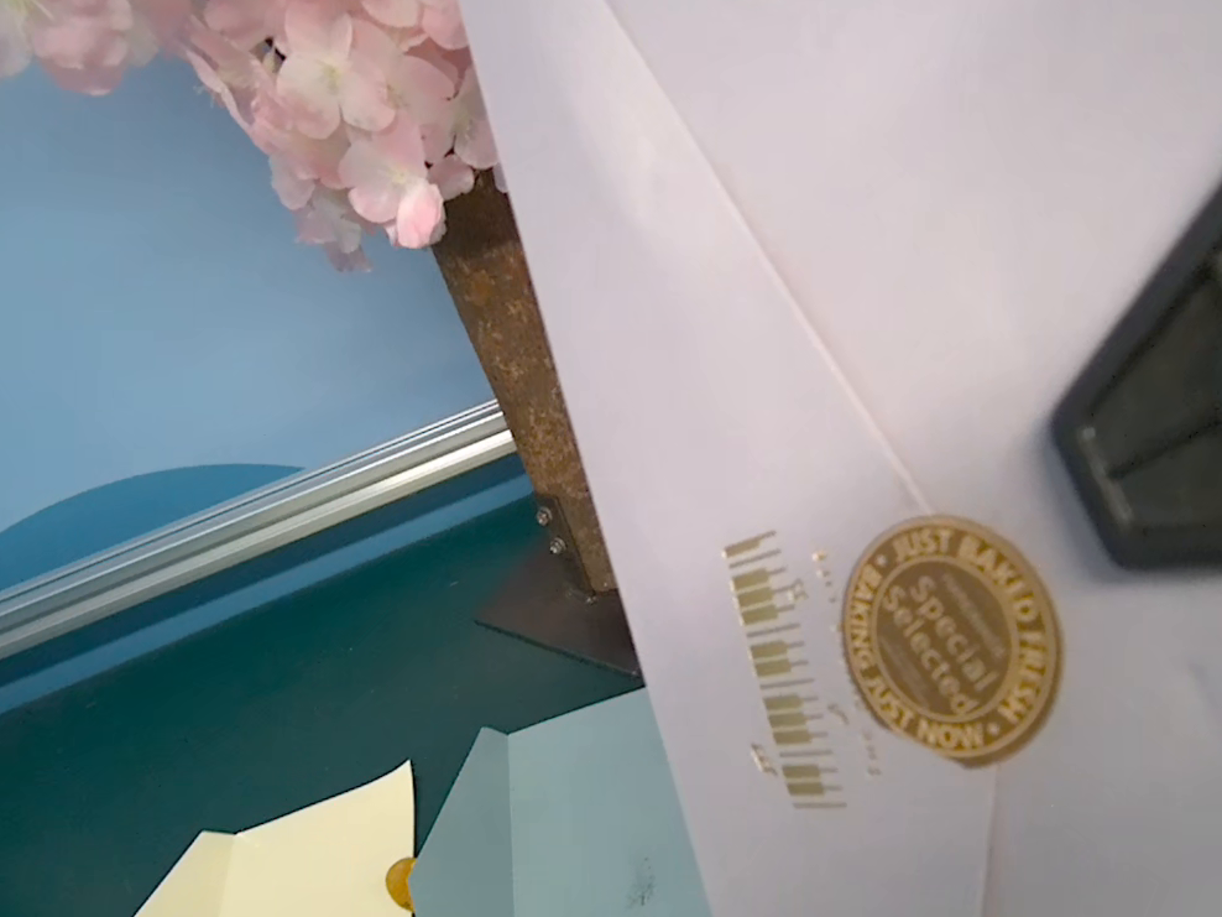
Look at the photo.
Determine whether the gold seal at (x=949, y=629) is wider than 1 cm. yep
